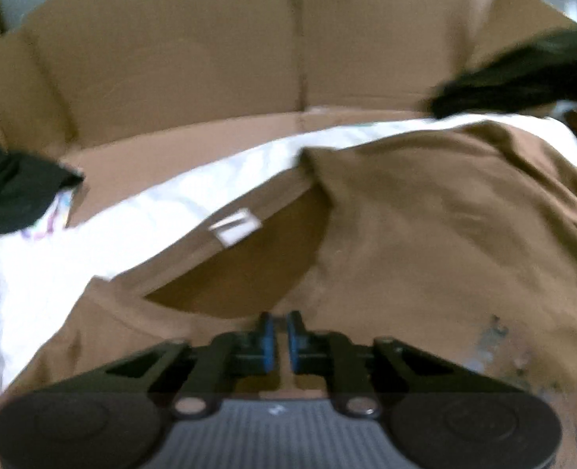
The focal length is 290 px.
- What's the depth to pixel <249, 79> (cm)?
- The depth is 27.8 cm.
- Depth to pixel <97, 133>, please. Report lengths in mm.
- 288 mm, roughly.
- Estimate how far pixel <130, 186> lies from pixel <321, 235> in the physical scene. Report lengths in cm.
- Looks like 19.1 cm.
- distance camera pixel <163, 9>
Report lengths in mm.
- Estimated at 196 mm.
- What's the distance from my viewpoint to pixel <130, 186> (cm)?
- Roughly 25.1 cm.
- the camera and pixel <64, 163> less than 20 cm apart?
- nope
